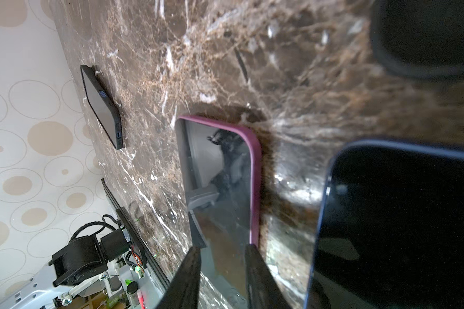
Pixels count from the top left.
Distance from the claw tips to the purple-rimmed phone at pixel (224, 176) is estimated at 4.0 cm.
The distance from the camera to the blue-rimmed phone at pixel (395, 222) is 5.1 cm.
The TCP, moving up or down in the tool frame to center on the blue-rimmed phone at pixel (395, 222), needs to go 4.8 cm up.
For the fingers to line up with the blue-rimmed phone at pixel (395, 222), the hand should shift 5.1 cm to the right.
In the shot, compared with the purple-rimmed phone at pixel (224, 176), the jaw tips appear lower.
